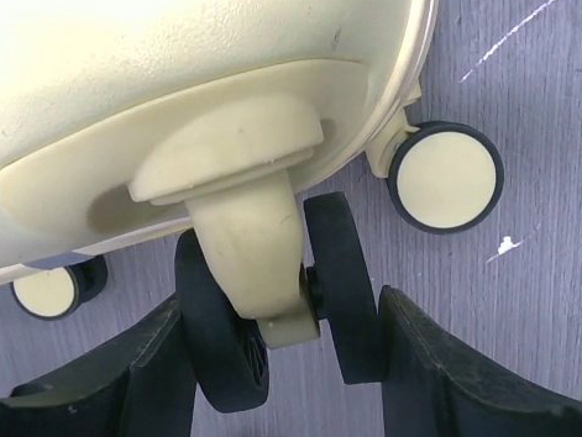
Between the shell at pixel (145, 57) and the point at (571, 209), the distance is 25.2 centimetres.
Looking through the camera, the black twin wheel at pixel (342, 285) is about 12.0 centimetres away.
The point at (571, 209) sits 26.0 centimetres from the camera.
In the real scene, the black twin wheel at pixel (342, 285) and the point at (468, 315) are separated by 20.3 centimetres, point to point.
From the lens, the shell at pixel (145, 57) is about 8.2 centimetres away.
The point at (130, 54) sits 8.1 centimetres from the camera.
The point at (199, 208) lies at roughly 10.3 centimetres from the camera.
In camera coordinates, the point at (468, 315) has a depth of 29.3 centimetres.
